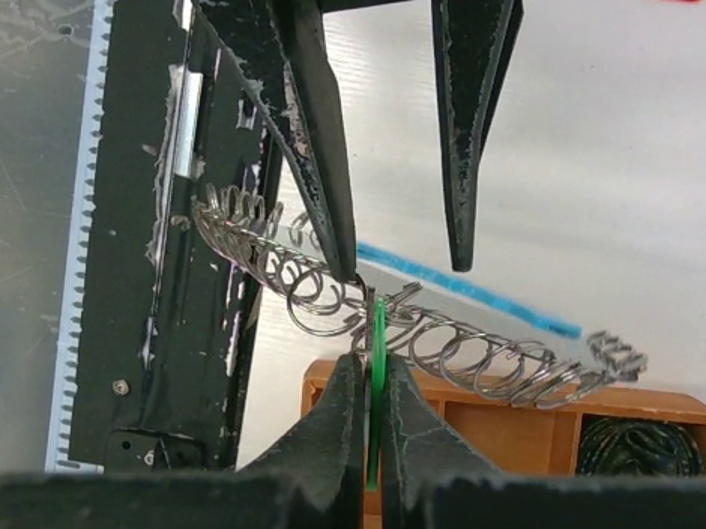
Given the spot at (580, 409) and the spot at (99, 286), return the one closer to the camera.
spot at (580, 409)
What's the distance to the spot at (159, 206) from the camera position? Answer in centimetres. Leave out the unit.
41.1
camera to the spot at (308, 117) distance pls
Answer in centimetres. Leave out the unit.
13.3
